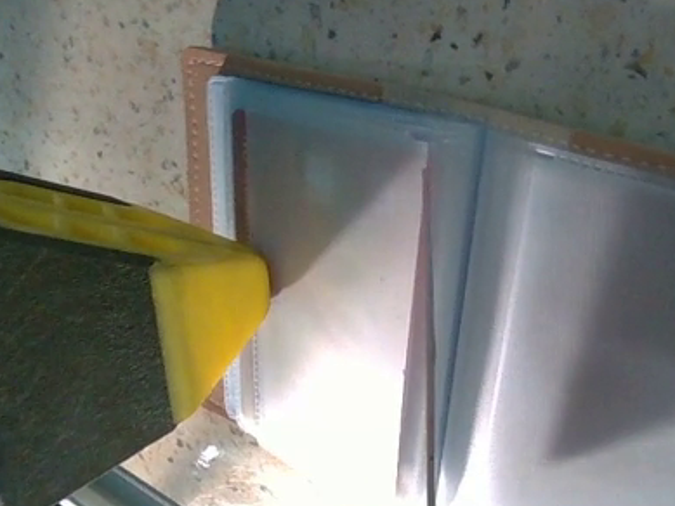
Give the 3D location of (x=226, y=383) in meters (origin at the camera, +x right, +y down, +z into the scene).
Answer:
(-0.032, 0.039, 0.202)

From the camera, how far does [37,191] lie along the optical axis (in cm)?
15.7

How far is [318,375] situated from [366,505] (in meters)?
0.04

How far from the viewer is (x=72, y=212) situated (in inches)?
5.84

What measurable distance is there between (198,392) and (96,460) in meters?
0.02

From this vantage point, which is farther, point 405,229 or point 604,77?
point 405,229

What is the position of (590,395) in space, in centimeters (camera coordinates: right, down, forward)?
(4.9, 2.8, 12.5)

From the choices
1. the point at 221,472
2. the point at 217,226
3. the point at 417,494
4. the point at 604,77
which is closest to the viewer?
the point at 604,77

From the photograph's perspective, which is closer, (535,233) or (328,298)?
(535,233)

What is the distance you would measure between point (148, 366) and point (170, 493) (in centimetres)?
14.5

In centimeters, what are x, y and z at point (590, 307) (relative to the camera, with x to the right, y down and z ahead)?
(4.7, 1.0, 12.2)

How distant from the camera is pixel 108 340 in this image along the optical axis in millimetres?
129

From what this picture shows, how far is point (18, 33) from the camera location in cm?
22.9

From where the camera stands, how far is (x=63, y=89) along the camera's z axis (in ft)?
0.73

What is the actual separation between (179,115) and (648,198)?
125 mm

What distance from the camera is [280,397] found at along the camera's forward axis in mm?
182

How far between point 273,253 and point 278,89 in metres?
0.04

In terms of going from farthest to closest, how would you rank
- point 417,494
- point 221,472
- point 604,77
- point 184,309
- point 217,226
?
1. point 221,472
2. point 217,226
3. point 417,494
4. point 184,309
5. point 604,77

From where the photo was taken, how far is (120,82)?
20.2 cm

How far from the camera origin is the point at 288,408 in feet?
0.59

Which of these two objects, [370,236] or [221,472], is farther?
[221,472]

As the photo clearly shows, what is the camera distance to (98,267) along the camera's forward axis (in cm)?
12.5

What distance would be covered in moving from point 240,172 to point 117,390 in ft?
0.20
